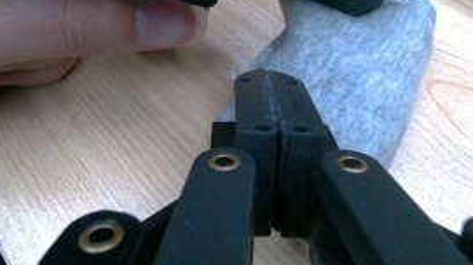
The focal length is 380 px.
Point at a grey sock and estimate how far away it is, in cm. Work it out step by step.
Pixel: (355, 56)
Opposite edges: (281, 34), (418, 87)
Size in pixels = sqrt((418 - 281)**2 + (87 - 34)**2) = 147 px
Physical size ~ 4.4 cm
Depth = focal length * physical size / size in pixels = 380 * 4.4 / 147 = 11.4 cm
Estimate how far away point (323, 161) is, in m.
0.078
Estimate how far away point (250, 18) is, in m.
0.159
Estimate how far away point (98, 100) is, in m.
0.141
